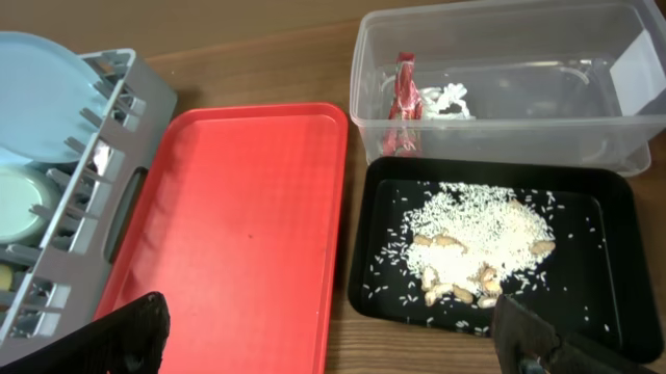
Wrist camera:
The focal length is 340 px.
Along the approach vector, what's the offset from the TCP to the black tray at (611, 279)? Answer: 0.196 m.
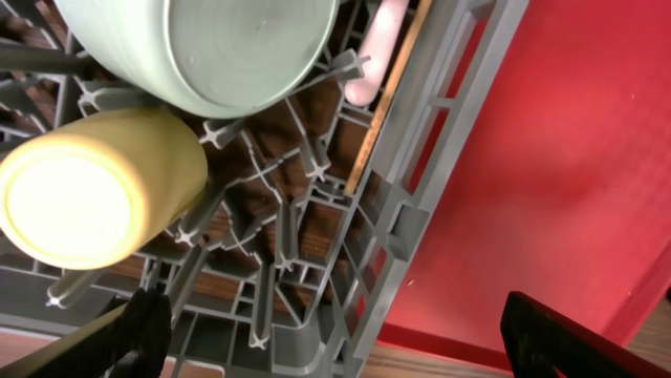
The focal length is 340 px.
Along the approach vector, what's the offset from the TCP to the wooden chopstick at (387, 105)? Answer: 0.160 m.
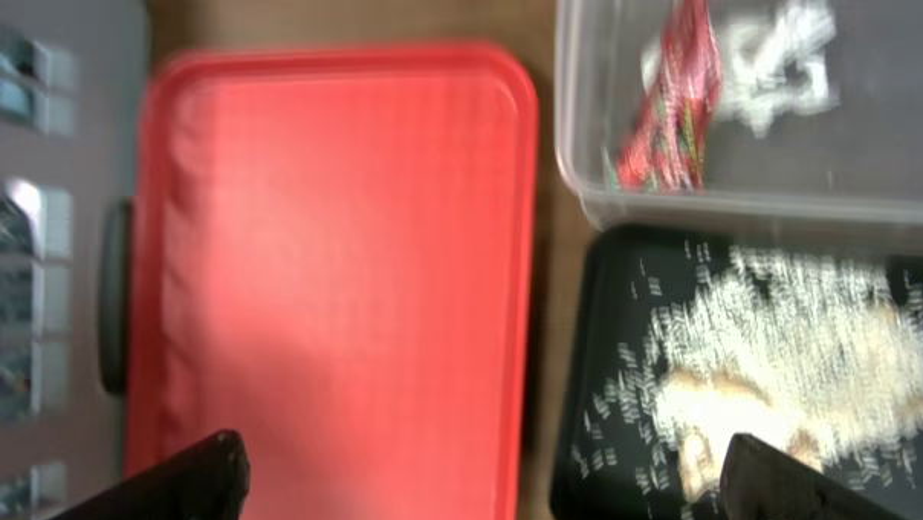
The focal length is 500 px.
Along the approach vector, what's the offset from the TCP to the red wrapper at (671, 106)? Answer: 0.212 m.
